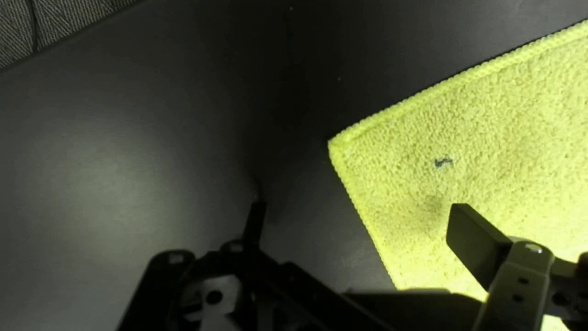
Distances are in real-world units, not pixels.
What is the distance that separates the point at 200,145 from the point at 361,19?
0.087 metres

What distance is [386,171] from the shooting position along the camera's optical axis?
0.158 metres

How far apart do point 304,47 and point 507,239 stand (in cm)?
10.9

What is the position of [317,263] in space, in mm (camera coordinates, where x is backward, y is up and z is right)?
(-176, -50, 11)

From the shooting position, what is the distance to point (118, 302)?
177mm

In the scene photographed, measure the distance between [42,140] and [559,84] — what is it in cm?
23.0

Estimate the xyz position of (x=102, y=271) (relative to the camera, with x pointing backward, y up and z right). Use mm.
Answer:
(-170, -52, -97)

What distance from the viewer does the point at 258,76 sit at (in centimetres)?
14.4

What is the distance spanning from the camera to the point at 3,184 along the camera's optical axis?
153 mm

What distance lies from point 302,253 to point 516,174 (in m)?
0.112

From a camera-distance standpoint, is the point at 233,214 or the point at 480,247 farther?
the point at 233,214

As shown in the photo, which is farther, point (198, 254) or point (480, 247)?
point (198, 254)

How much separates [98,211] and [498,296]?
0.535 ft

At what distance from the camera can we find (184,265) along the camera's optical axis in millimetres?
103

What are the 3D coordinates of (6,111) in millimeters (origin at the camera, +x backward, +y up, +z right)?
(-142, 24, -122)

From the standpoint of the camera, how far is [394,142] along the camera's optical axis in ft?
0.508

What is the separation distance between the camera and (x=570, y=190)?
165 millimetres

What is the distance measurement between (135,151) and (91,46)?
46 millimetres

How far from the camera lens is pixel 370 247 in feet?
0.574

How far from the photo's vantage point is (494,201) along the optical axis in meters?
0.169
